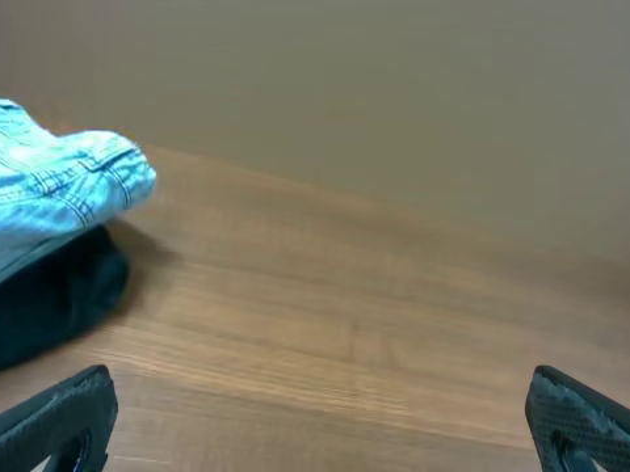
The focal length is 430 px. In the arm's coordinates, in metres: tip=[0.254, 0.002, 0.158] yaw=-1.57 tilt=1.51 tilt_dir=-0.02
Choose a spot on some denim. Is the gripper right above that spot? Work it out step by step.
Denim: pixel (11, 188)
Where the gripper would land: below the image
Error right in the image ≈ -0.180 m
Error up in the image ≈ 0.177 m
Image right, in the arm's axes = (cos(yaw), sin(yaw)) = (cos(-1.57), sin(-1.57)) = (0.001, -1.000)
Image up, in the arm's axes = (-sin(yaw), cos(yaw)) = (1.000, 0.001)
Move = error right × image right + error up × image up = -0.180 × (0.001, -1.000) + 0.177 × (1.000, 0.001) = (0.177, 0.180) m
Target = tip + move = (0.254, 0.002) + (0.177, 0.180) = (0.431, 0.182) m
Distance to move = √(0.177² + 0.180²) = 0.252 m
Lined up (within 0.02 m)? 0.252 ≥ 0.02, so no
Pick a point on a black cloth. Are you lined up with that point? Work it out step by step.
Black cloth: pixel (57, 296)
Where the gripper would land: below the image
Error right in the image ≈ -0.143 m
Error up in the image ≈ 0.157 m
Image right, in the arm's axes = (cos(yaw), sin(yaw)) = (cos(-1.57), sin(-1.57)) = (0.001, -1.000)
Image up, in the arm's axes = (-sin(yaw), cos(yaw)) = (1.000, 0.001)
Move = error right × image right + error up × image up = -0.143 × (0.001, -1.000) + 0.157 × (1.000, 0.001) = (0.157, 0.143) m
Target = tip + move = (0.254, 0.002) + (0.157, 0.143) = (0.411, 0.145) m
Distance to move = √(0.157² + 0.143²) = 0.212 m
Lined up (within 0.02 m)? 0.212 ≥ 0.02, so no
